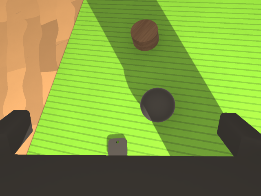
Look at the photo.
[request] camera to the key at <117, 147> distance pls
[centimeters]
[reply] 27.1 cm
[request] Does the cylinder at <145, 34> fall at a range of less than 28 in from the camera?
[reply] yes
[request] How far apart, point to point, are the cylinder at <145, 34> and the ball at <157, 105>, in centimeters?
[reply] 11.6 cm
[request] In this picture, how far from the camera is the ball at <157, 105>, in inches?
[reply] 9.5 in
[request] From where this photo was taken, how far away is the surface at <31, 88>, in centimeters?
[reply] 33.3 cm
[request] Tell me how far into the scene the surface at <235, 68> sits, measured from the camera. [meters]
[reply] 0.287 m
